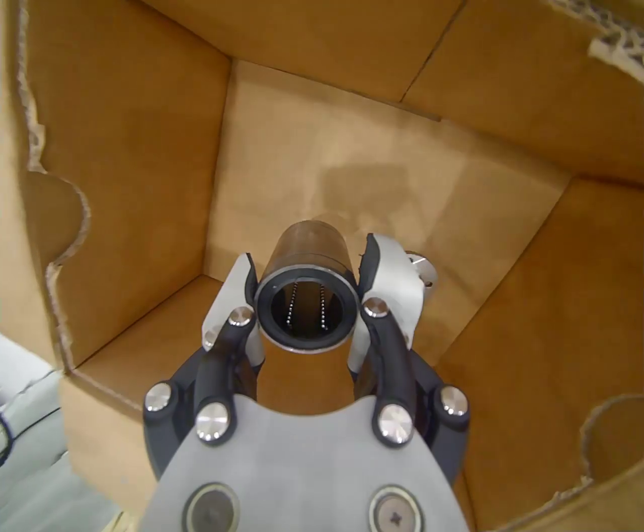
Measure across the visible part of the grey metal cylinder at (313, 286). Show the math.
Actual span: about 4.2 cm
Edge pixels: (256, 293), (355, 281)
Apparent span = sqrt((355 - 256)^2 + (293 - 281)^2) = 100 px
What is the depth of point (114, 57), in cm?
10.9
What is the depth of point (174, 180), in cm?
18.5
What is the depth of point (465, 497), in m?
0.153
